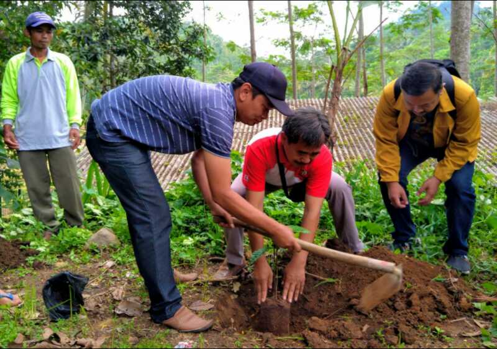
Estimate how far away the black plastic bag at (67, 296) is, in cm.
285.4
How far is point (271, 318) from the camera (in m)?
2.756
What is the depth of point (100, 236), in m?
4.039
